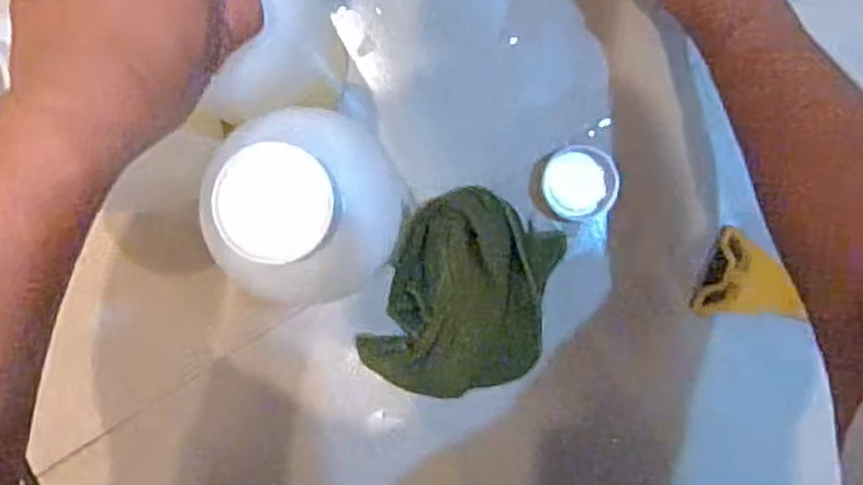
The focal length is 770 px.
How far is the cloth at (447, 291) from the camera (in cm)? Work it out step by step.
Edges: (503, 199), (416, 394)
Physical size ≈ 14.1 cm
Size in the image = sqrt((503 - 416)^2 + (394 - 199)^2) = 214 px
Depth = focal length * physical size / size in the image = 770 * 14.1 / 214 = 50.7 cm
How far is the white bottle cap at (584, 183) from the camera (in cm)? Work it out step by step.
Edges: (539, 183), (619, 183)
Physical size ≈ 5.3 cm
Size in the image = 619 - 539 = 80 px
Depth = focal length * physical size / size in the image = 770 * 5.3 / 80 = 51.0 cm
